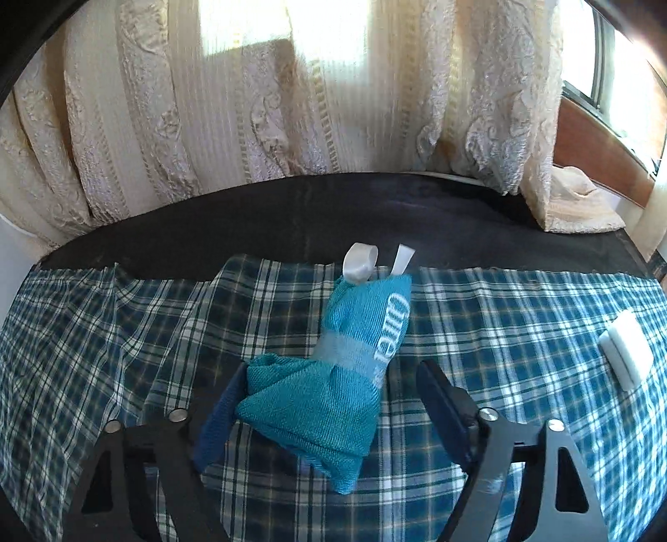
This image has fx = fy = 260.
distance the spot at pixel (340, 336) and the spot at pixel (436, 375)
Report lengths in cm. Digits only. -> 4.2
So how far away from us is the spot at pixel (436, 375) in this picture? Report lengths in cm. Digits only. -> 9.2
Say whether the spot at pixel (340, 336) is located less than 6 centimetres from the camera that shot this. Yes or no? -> No.
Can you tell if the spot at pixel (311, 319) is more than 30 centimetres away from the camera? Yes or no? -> No.
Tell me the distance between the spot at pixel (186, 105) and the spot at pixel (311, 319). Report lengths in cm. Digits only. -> 23.5
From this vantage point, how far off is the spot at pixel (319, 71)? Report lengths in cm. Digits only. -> 13.8
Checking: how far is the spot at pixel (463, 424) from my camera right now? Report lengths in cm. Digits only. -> 6.6
